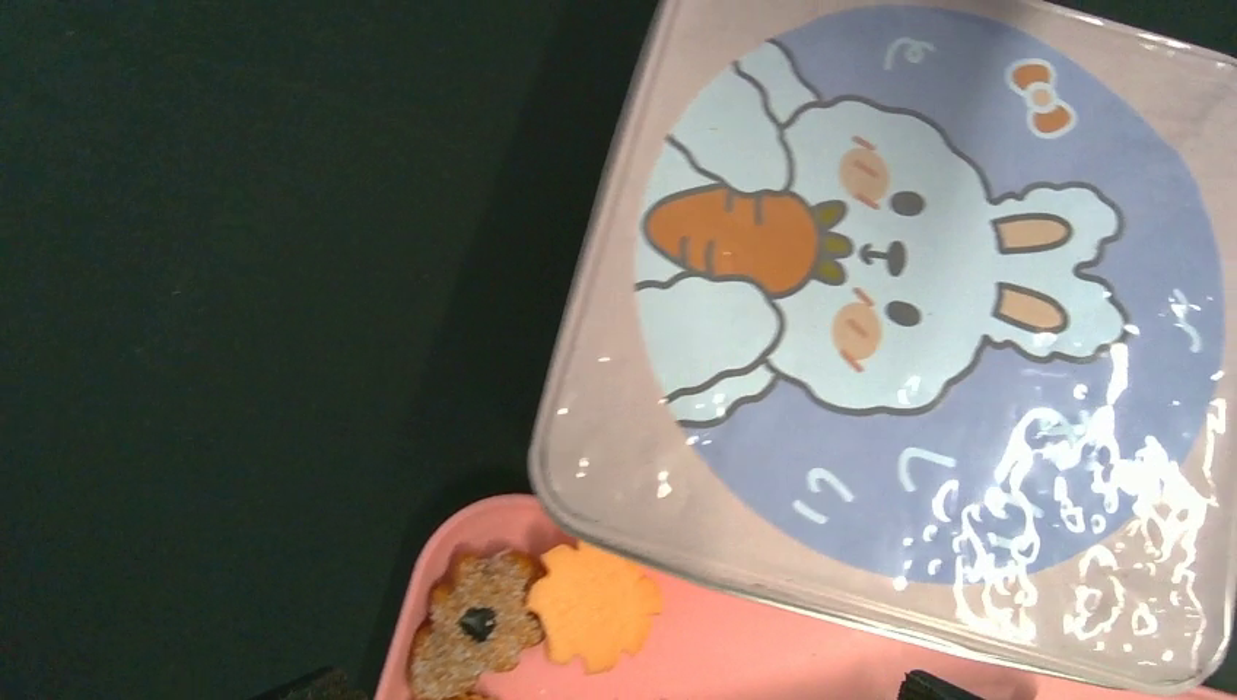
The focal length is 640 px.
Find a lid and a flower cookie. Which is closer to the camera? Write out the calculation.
Lid: pixel (883, 423), depth ≈ 16.5 cm
Flower cookie: pixel (474, 635), depth ≈ 20.4 cm
Depths: 16.5 < 20.4
Closer to the camera: lid
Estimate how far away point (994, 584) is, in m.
0.157
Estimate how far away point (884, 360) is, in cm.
16.8
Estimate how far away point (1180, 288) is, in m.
0.172
